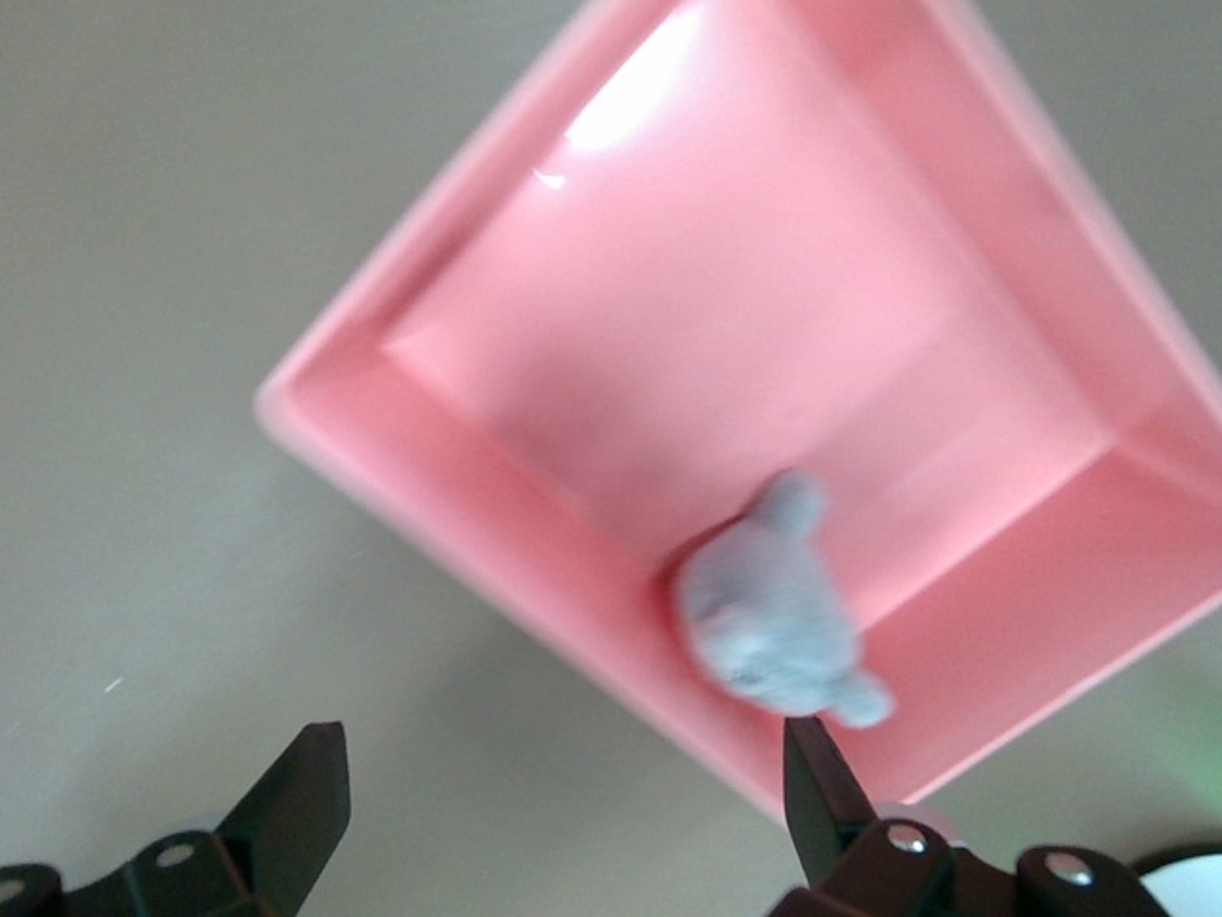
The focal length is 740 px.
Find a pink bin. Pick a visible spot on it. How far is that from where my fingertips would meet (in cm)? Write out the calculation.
Where the fingertips would meet: pixel (567, 730), depth ~ 16.4 cm
Pink bin: pixel (764, 325), depth ~ 34.5 cm
Forward = object depth - fingertip depth = 34.5 - 16.4 = 18.1 cm
Right of the fingertips ~ 8.0 cm
Down from the fingertips ~ -12.3 cm
Total distance = sqrt(forward**2 + right**2 + down**2) = sqrt(18.1**2 + 8.0**2 + (-12.3)**2) = 23.3 cm
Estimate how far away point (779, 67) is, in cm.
29.9
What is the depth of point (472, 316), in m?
0.34
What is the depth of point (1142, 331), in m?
0.27
